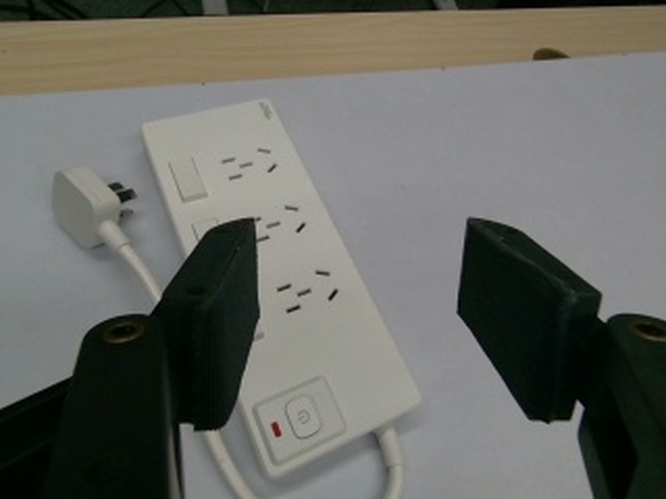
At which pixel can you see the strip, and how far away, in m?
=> (275, 281), 0.241 m
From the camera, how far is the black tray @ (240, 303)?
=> I don't see a black tray.
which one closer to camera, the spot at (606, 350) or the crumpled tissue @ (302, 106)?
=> I can't tell, because I don't see any crumpled tissue.
